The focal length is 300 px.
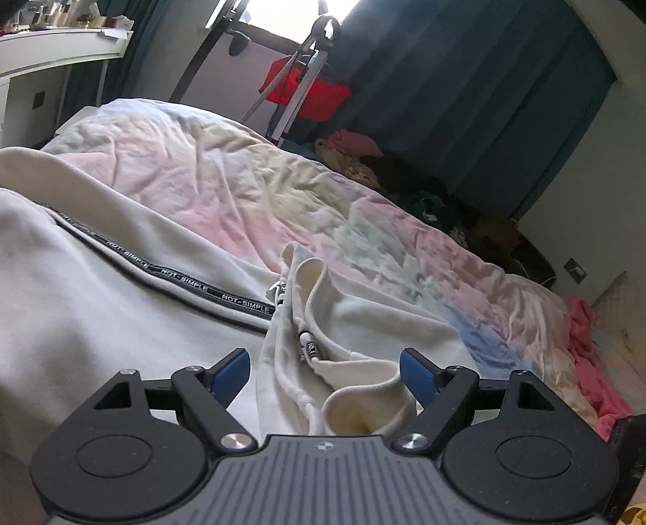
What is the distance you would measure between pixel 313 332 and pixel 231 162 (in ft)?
1.18

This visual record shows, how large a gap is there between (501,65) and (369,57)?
2.858ft

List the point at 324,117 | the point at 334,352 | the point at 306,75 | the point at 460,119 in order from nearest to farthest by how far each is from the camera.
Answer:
the point at 334,352 → the point at 306,75 → the point at 324,117 → the point at 460,119

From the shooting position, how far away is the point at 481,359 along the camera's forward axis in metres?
0.45

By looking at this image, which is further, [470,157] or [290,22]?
[470,157]

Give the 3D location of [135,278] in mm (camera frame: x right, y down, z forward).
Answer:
(-146, 1, 191)

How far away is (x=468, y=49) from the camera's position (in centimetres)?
123.6

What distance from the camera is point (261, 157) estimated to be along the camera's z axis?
0.52m

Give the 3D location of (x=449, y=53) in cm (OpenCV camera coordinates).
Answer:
(70.5, -130.6, 126.9)

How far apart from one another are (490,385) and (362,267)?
14.78 inches

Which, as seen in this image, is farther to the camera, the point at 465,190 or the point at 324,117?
the point at 465,190

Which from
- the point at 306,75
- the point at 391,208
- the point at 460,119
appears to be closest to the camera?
the point at 391,208

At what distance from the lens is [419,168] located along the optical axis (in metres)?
1.73

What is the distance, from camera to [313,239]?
433 millimetres

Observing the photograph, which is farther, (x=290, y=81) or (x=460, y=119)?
(x=460, y=119)

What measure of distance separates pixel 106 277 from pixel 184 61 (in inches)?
68.20

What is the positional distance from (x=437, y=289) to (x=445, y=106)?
149.9 centimetres

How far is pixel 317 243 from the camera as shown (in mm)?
432

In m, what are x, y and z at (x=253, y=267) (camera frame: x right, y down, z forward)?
(-0.075, -0.010, 0.292)

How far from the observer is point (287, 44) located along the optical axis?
4.269 ft

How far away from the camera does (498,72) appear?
131.0 centimetres

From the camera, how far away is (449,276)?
61.4 cm

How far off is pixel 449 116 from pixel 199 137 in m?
1.64
